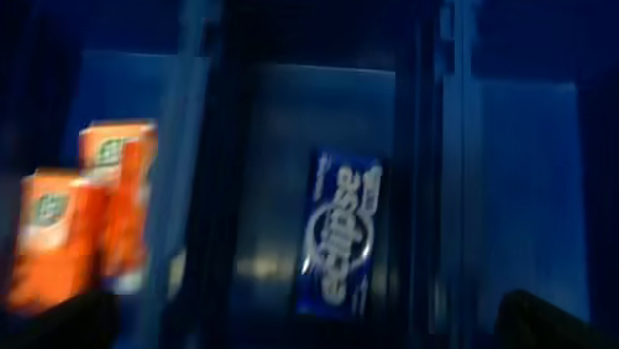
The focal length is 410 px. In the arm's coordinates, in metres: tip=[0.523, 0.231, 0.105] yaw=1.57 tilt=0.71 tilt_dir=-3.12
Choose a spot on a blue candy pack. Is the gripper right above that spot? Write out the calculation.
Blue candy pack: pixel (341, 232)
Where the gripper would land: (318, 273)
Gap right in the image ≈ 0.010 m
Gap up in the image ≈ 0.018 m
Image right, in the arm's axes = (cos(yaw), sin(yaw)) = (cos(1.57), sin(1.57)) = (0.001, 1.000)
Image up, in the arm's axes = (-sin(yaw), cos(yaw)) = (-1.000, 0.001)
Move = gap right × image right + gap up × image up = 0.010 × (0.001, 1.000) + 0.018 × (-1.000, 0.001) = (-0.018, 0.010) m
Target = tip + move = (0.523, 0.231) + (-0.018, 0.010) = (0.505, 0.241) m
Distance to move = √((-0.018)² + 0.010²) = 0.021 m
Lined up (within 0.02 m)? 0.021 ≥ 0.02, so no
